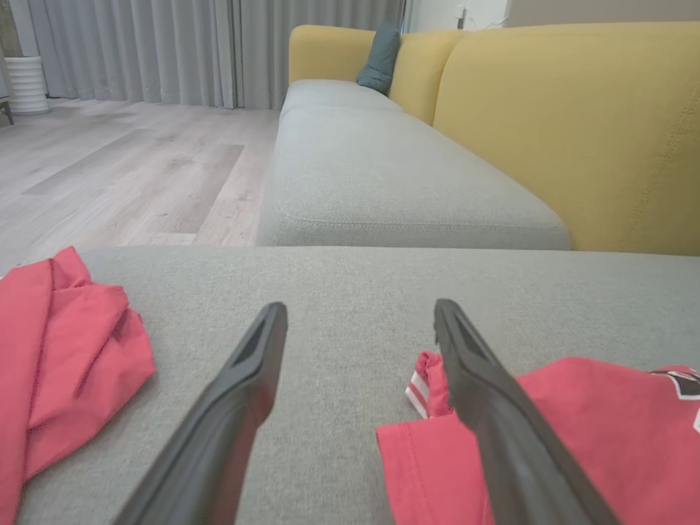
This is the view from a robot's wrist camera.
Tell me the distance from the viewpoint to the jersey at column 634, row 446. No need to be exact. 7 inches
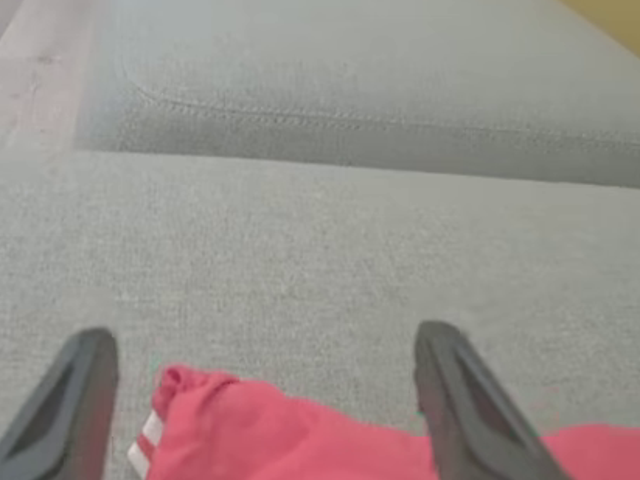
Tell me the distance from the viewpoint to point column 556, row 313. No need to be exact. 12 inches
